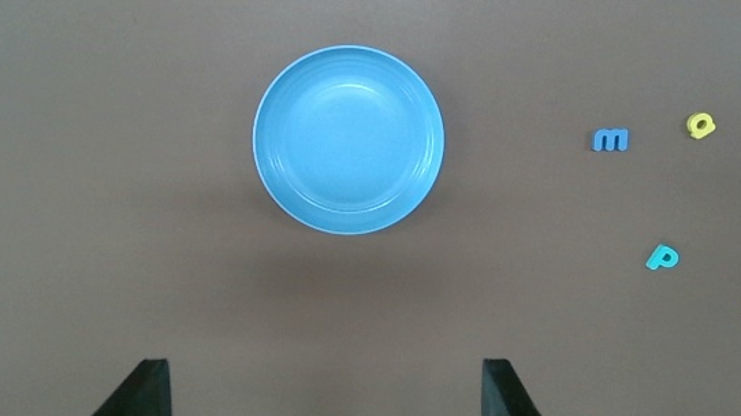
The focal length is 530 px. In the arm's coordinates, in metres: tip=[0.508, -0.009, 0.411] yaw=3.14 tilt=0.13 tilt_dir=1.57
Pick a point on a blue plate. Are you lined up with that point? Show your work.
Blue plate: pixel (349, 136)
Spot straight below the gripper: (350, 145)
Error right in the picture ~ -0.002 m
Error up in the picture ~ 0.010 m
Picture right, in the arm's axes = (cos(yaw), sin(yaw)) = (cos(3.14), sin(3.14)) = (-1.000, 0.002)
Picture up, in the arm's axes = (-sin(yaw), cos(yaw)) = (-0.002, -1.000)
Move = error right * picture right + error up * picture up = -0.002 * (-1.000, 0.002) + 0.010 * (-0.002, -1.000) = (0.002, -0.010) m
Target = tip + move = (0.508, -0.009) + (0.002, -0.010) = (0.510, -0.019) m
Length of the move = sqrt(0.002**2 + (-0.010)**2) = 0.010 m
Lined up (within 0.02 m)? 0.010 < 0.02, so yes
